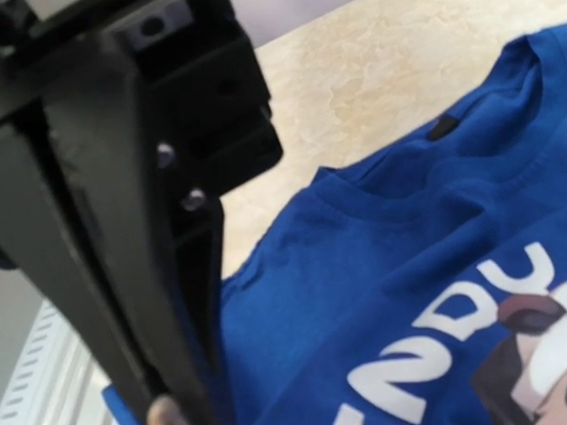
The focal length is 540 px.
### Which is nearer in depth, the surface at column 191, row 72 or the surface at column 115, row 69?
the surface at column 115, row 69

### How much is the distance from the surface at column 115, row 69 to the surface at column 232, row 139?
4.7 cm

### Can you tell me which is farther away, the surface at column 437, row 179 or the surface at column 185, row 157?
the surface at column 437, row 179

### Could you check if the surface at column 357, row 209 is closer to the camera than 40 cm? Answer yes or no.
yes

